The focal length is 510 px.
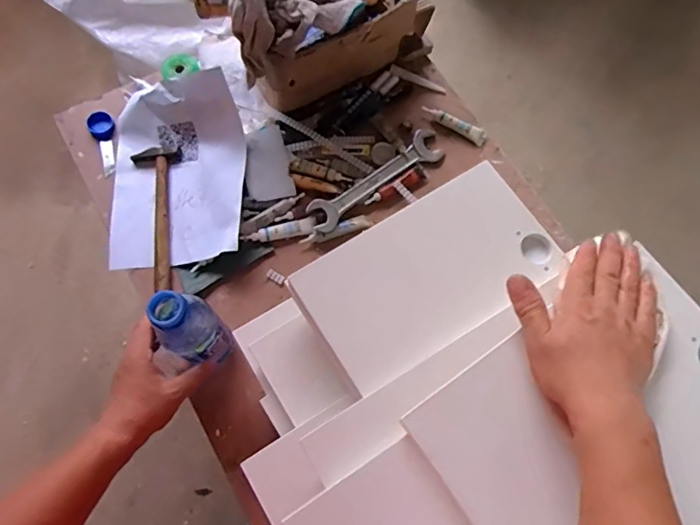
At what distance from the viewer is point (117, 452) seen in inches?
20.77

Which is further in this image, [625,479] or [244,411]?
[244,411]

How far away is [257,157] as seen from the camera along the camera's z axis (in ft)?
2.552

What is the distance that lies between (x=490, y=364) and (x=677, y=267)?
1.565 metres

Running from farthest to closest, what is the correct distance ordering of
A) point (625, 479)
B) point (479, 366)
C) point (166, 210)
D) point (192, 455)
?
point (192, 455) → point (166, 210) → point (479, 366) → point (625, 479)

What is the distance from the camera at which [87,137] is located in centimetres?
82.4

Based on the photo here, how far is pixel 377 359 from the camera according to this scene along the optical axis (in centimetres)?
55.7

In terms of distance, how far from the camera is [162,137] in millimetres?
796

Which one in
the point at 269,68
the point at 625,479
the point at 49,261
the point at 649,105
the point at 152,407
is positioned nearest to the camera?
the point at 625,479

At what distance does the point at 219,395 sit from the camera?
0.690 metres

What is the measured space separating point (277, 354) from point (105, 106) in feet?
1.761

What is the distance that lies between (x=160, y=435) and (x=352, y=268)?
42.89 inches

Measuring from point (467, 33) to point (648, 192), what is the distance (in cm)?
83.3

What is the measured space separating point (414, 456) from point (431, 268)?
0.668 feet

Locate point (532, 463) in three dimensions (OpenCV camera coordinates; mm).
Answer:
(152, 167, 428)

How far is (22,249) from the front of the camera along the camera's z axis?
151.7 centimetres

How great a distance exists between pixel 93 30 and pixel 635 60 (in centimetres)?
190.0

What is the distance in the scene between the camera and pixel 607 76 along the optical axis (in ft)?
6.292

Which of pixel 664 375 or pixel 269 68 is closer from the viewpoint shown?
pixel 664 375

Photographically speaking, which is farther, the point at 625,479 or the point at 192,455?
the point at 192,455

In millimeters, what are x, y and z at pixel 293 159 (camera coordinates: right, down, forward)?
(-87, -160, 795)

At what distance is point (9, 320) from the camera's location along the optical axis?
1520mm

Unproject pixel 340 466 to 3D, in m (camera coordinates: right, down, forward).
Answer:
(-0.008, 0.178, 0.450)
